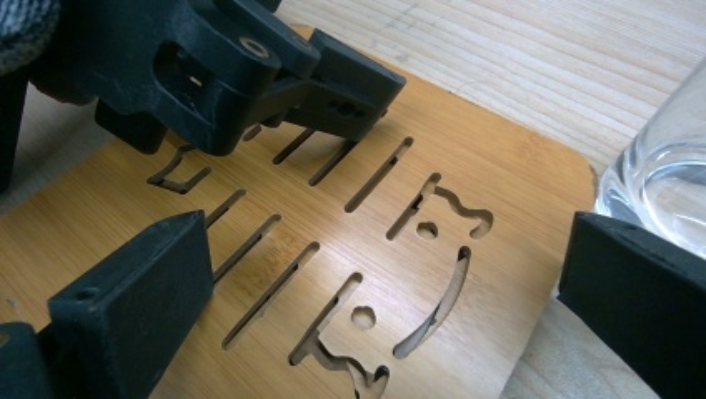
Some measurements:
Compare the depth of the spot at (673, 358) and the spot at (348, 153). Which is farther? The spot at (348, 153).
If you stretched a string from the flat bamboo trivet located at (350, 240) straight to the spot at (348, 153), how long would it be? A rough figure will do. Approximately 32mm.
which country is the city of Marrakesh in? Morocco
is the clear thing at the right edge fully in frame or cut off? Cut off by the frame
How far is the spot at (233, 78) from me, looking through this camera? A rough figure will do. Approximately 69mm.
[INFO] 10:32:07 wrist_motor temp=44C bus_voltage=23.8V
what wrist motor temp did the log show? 44 C
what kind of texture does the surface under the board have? Light wood grain
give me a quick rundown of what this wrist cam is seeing A flat wooden board with rounded corners and cut-out slots and curves sits on a light wood surface. Black gripper parts show at the lower left and right edges, and another black mechanical piece reaches over the board from the upper left. Part of a clear, glass-like object is visible on the right.
